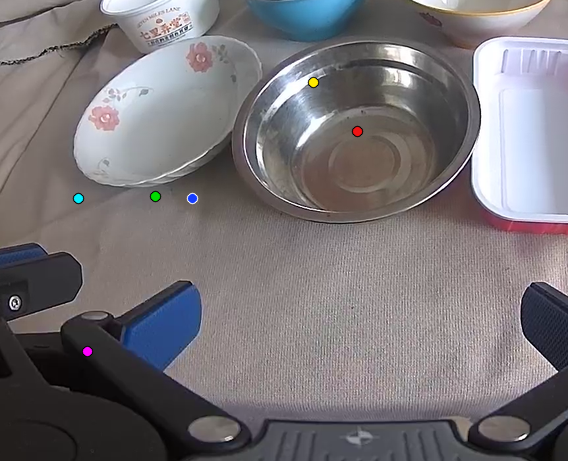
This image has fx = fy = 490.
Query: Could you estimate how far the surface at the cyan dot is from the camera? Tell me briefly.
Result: Its depth is about 439 mm.
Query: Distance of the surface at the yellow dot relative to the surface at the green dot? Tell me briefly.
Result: Around 162 mm, point to point.
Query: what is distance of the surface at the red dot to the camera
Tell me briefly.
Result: 375 mm from the camera.
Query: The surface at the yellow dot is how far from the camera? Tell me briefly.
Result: 371 mm.
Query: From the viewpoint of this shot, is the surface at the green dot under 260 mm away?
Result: nope
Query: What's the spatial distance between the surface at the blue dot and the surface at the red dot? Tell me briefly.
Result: That's roughly 142 mm.
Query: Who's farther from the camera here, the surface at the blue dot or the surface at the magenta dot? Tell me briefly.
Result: That's the surface at the blue dot.
